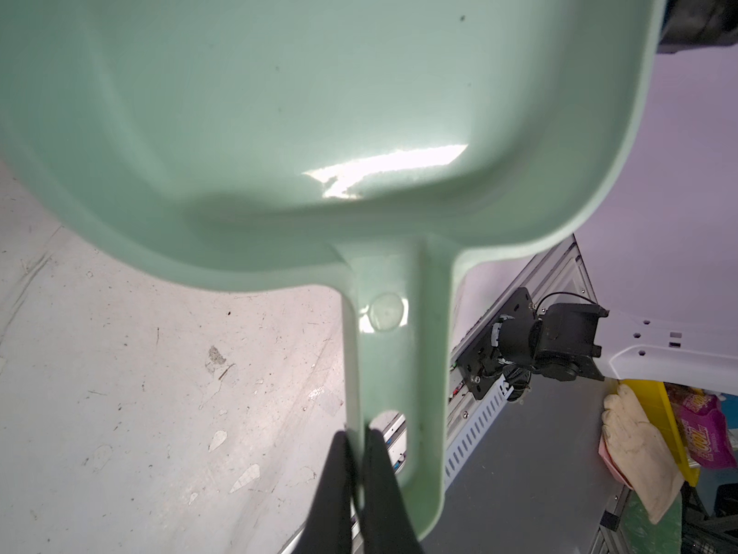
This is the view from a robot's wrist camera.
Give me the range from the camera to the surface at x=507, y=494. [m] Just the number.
0.499
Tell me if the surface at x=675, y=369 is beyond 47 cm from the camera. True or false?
False.
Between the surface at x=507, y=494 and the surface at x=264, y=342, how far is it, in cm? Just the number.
45.1
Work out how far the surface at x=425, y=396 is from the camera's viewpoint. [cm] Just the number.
9.0
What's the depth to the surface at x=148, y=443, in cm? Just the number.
25.7
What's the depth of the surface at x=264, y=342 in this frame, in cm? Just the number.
31.3
